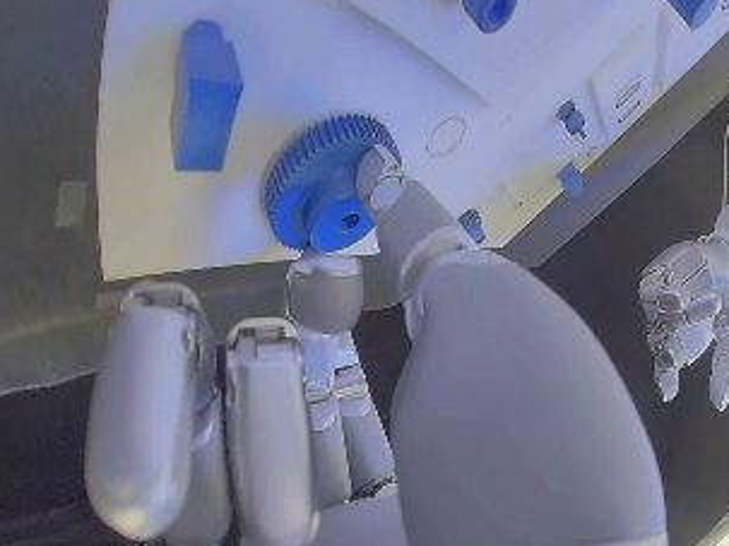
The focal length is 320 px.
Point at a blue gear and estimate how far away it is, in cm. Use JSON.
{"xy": [309, 196], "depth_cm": 11.4}
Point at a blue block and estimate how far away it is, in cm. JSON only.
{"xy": [208, 80], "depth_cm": 5.2}
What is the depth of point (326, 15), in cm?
7.6
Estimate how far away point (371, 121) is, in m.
0.11
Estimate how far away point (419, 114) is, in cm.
13.2
